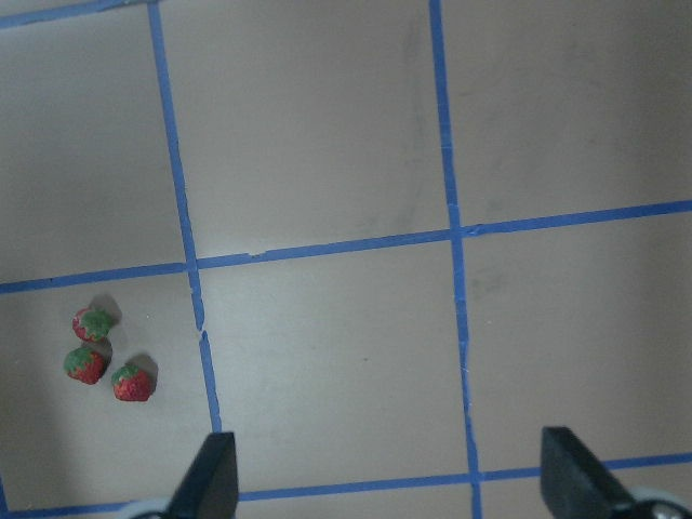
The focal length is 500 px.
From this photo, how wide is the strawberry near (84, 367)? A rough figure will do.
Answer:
4 cm
